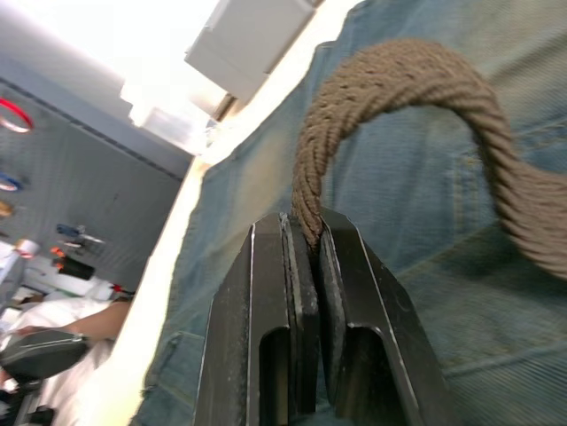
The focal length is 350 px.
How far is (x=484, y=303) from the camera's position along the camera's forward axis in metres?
0.103

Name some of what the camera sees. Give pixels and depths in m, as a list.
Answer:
- belt (399, 80): 0.065 m

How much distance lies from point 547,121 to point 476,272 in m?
0.056

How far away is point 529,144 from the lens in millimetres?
116

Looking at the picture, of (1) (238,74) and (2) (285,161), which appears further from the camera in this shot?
(1) (238,74)

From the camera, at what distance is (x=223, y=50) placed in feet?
1.705

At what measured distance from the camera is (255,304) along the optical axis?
5.9 cm

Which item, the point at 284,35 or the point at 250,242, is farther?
the point at 284,35

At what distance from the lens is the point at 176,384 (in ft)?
1.005

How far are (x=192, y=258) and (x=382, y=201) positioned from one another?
31.4 centimetres

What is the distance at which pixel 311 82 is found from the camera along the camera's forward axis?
1.161 feet

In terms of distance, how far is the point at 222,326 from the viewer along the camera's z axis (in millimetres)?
60

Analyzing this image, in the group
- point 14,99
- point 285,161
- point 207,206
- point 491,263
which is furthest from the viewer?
point 14,99

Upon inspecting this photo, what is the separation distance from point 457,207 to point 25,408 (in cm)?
27.4

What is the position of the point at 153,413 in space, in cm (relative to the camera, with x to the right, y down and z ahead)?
(-12.5, 19.6, 32.4)

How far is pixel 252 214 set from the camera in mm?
330

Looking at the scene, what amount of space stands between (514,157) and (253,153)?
1.195 ft

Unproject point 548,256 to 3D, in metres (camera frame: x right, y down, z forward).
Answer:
(0.066, 0.012, 0.083)
